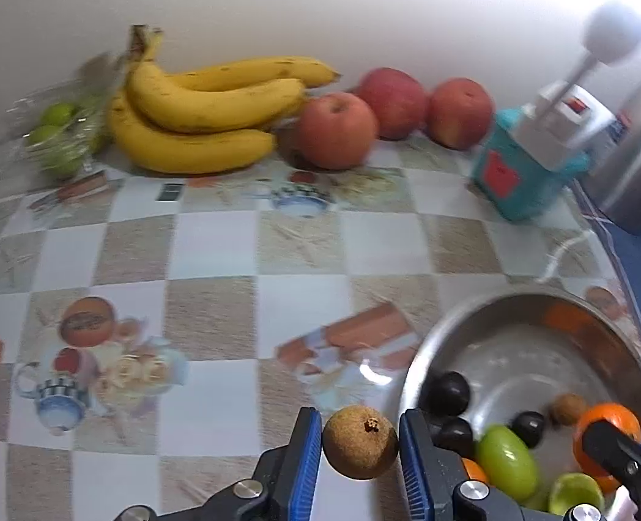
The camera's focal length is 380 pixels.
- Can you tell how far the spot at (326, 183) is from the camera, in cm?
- 32.5 centimetres
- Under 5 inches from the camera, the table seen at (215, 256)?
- nope
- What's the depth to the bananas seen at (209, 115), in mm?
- 291 millimetres
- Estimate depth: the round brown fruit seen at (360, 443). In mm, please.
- 103 millimetres
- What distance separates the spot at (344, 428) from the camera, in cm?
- 10.5 centimetres
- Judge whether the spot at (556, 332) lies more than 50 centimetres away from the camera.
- nope
